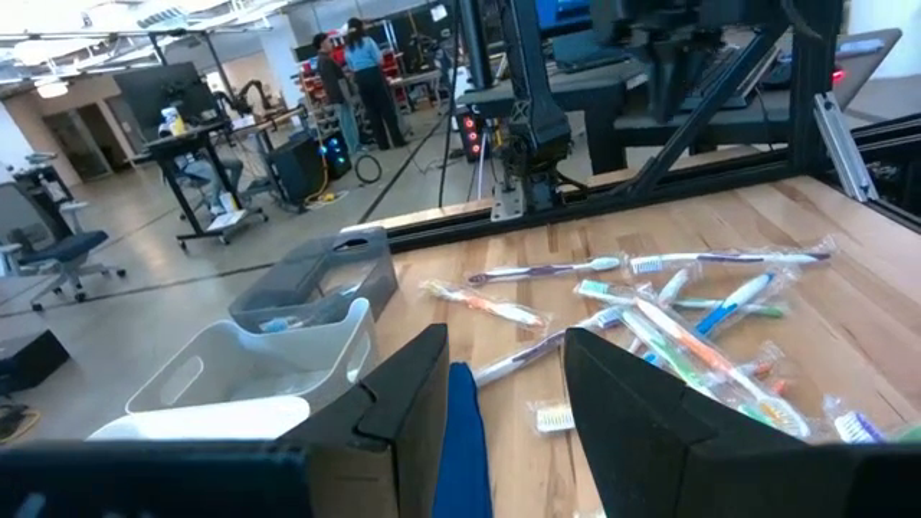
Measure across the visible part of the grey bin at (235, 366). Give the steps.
True size: about 20.9 cm
Edges: (141, 387), (376, 349)
Size in pixels = sqrt((376 - 141)^2 + (387 - 349)^2) = 238 px
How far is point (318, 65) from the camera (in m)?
4.821
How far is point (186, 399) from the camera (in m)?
0.446
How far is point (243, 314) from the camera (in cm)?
50.6
